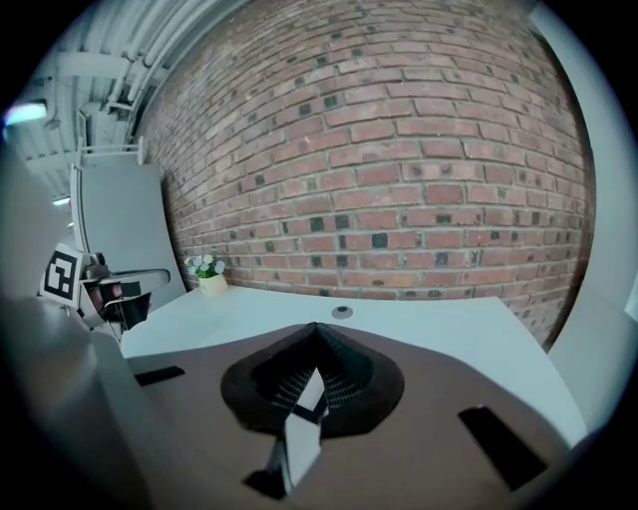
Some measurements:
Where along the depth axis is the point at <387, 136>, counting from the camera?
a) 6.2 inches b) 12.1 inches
b
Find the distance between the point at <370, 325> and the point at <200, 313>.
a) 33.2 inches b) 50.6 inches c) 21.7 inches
c
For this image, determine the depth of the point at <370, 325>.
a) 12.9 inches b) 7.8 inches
a
